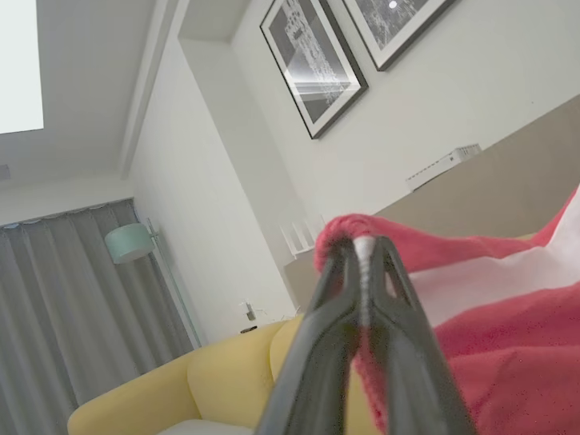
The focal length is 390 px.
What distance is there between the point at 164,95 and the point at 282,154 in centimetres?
85.0

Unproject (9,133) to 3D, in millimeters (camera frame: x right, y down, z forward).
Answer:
(-1708, -520, 2690)

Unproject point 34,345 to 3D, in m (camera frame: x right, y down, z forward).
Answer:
(-1.780, 0.908, 3.051)

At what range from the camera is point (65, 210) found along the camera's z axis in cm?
341.6

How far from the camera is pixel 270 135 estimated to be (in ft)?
6.874

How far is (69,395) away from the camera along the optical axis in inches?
118.81

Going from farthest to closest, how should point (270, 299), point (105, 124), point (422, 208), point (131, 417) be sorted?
point (105, 124) → point (131, 417) → point (270, 299) → point (422, 208)

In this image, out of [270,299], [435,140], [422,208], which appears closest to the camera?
[422,208]

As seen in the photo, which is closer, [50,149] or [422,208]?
[422,208]

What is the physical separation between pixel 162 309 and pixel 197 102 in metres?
2.043

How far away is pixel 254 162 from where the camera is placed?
199.8 centimetres

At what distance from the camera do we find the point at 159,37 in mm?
2165

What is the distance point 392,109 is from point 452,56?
0.983 ft

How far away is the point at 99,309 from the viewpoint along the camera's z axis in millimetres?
3304

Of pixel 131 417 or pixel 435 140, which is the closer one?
pixel 435 140

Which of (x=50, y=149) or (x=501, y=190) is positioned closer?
(x=501, y=190)

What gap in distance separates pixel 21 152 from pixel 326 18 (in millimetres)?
2438

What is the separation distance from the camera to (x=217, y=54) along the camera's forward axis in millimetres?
2127

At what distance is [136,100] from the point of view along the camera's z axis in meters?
2.695

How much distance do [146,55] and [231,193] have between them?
0.973 m

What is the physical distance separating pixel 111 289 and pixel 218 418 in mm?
1721

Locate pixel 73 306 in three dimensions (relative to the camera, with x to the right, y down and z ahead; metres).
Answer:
(-1.613, 0.675, 3.242)

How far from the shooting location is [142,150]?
3.102 metres
